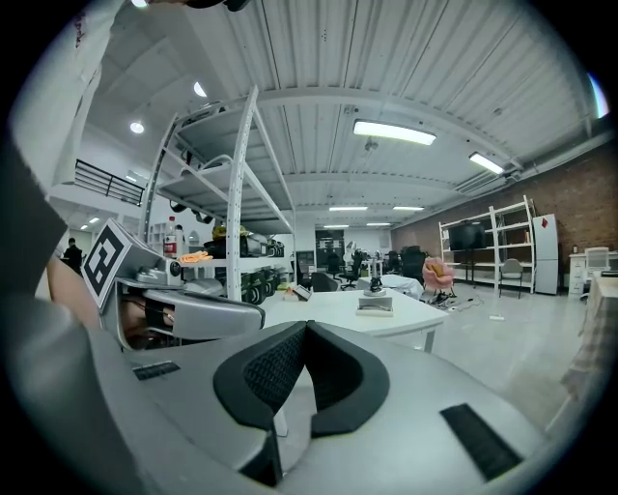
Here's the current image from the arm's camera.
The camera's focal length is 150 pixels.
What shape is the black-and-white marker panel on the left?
Roughly square
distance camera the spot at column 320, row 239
5.06 m
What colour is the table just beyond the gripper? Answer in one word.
White
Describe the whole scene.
This is a wide fisheye view of a large indoor workspace with a white ribbed ceiling and bright lights. A gripper with black jaws is in the foreground, with a white table just beyond it and metal shelving on the left. Further back there are chairs, more shelves and a brick wall on the right.
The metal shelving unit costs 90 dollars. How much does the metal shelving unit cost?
The metal shelving unit costs 90 dollars.
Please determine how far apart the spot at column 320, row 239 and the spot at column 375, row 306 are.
4.47 m
